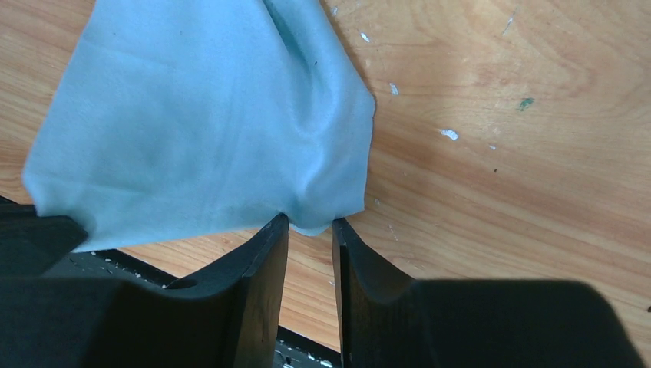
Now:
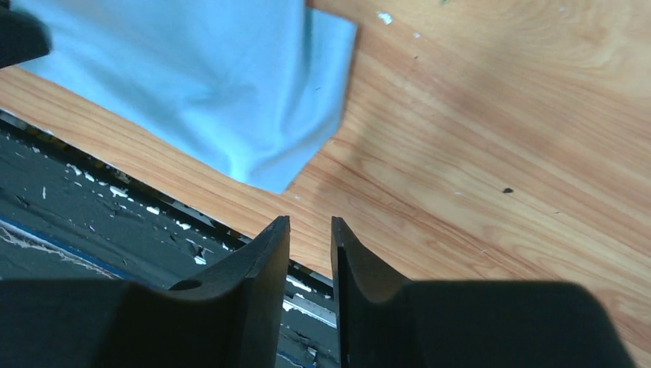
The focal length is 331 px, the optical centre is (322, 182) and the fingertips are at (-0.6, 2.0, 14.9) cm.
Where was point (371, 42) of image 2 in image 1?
[437, 161]
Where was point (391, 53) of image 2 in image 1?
[464, 169]
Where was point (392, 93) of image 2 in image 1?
[471, 209]
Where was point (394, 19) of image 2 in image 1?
[460, 134]
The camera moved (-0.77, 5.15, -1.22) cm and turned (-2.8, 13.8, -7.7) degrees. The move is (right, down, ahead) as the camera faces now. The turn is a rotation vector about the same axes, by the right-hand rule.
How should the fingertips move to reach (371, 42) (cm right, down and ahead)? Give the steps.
In image 1: (437, 161)
Lens distortion: small
With the camera's turn undone = (437, 161) rotated by (2.8, -13.8, 7.7) degrees = (356, 156)
Parallax in y = 156 - 42 = 114 px
Pixels from centre = 156 - 182 = -26 px
Depth = (focal length * move down - pixels from centre * move ahead) / parallax = (331 * 5.15 - (-26) * (-1.22)) / 114 = (1704.65 - 31.72) / 114 = 1672.93 / 114 = 14.7 cm
Right of the camera = (x - centre x) * depth / focal length = (371 - 322) * 14.7 / 331 = 2.2 cm
Down from the camera = (y - centre y) * depth / focal length = (42 - 182) * 14.7 / 331 = -6.2 cm
Offset = (right, down, depth) - fingertips = (2.2, -6.2, 14.7) - (-0.6, 2.0, 14.9) = (2.8, -8.2, -0.2) cm
Between the fingers? no
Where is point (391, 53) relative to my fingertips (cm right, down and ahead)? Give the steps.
In image 1: (464, 169)
Lens distortion: small
With the camera's turn undone = (464, 169) rotated by (2.8, -13.8, 7.7) degrees = (379, 167)
Parallax in y = 167 - 53 = 114 px
Pixels from centre = 167 - 182 = -15 px
Depth = (focal length * move down - pixels from centre * move ahead) / parallax = (331 * 5.15 - (-15) * (-1.22)) / 114 = (1704.65 - 18.3) / 114 = 1686.35 / 114 = 14.8 cm
Right of the camera = (x - centre x) * depth / focal length = (391 - 322) * 14.8 / 331 = 3.1 cm
Down from the camera = (y - centre y) * depth / focal length = (53 - 182) * 14.8 / 331 = -5.8 cm
Offset = (right, down, depth) - fingertips = (3.1, -5.8, 14.8) - (-0.6, 2.0, 14.9) = (3.7, -7.8, -0.1) cm
Between the fingers? no
